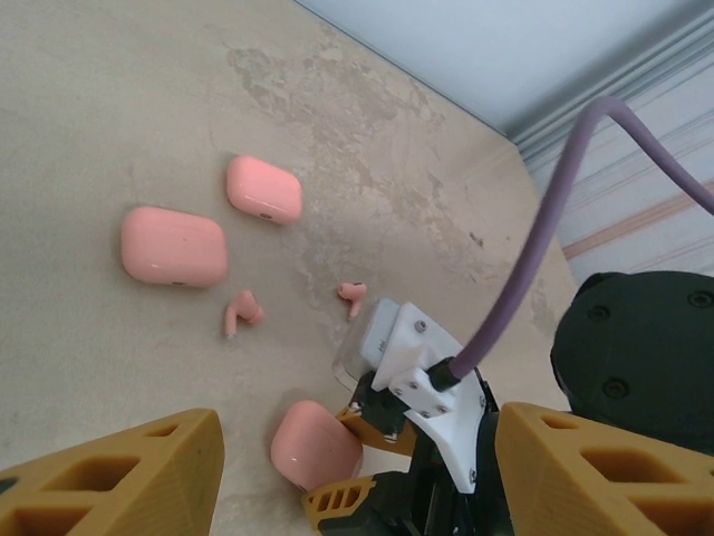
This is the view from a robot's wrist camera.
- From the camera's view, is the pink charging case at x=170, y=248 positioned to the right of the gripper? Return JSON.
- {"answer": false}
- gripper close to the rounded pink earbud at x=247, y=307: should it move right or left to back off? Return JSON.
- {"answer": "right"}
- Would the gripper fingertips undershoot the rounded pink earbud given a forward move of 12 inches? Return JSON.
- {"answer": false}
